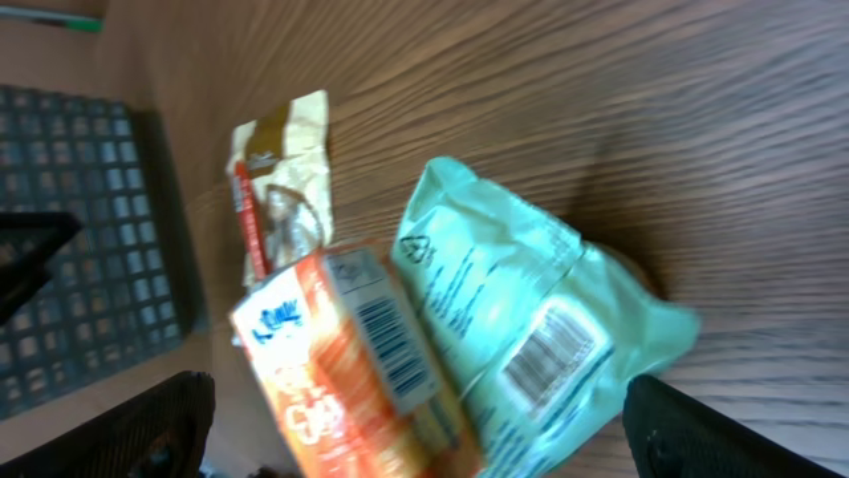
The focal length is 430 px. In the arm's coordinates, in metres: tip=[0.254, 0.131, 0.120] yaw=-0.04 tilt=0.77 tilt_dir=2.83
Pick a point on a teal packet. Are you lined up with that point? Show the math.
Teal packet: pixel (547, 325)
Where the gripper would land, going straight down: (485, 355)
Offset right in the picture ≈ 0.016 m
Offset up in the picture ≈ 0.012 m
Picture right, in the arm's axes = (cos(yaw), sin(yaw)) = (cos(-0.04), sin(-0.04)) = (0.999, -0.040)
Picture up, in the arm's axes = (-sin(yaw), cos(yaw)) = (0.040, 0.999)
Move = offset right × picture right + offset up × picture up = 0.016 × (0.999, -0.040) + 0.012 × (0.040, 0.999) = (0.016, 0.011) m
Target = tip + move = (0.254, 0.131) + (0.016, 0.011) = (0.270, 0.142) m
Distance to move = √(0.016² + 0.011²) = 0.019 m
Lined up (within 0.02 m)? 0.019 < 0.02, so yes
